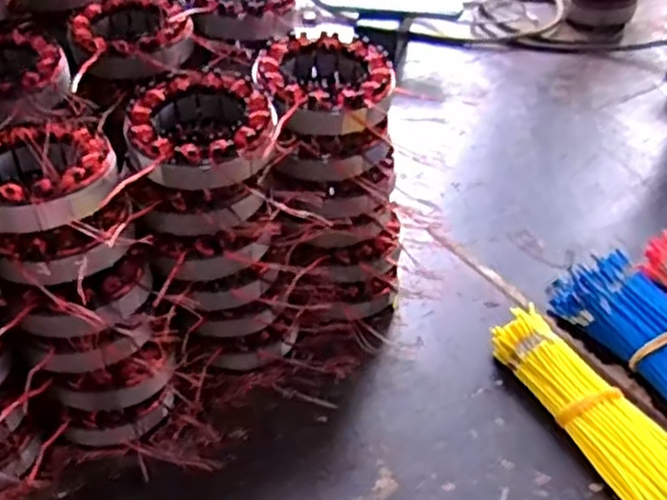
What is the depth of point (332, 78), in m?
0.455
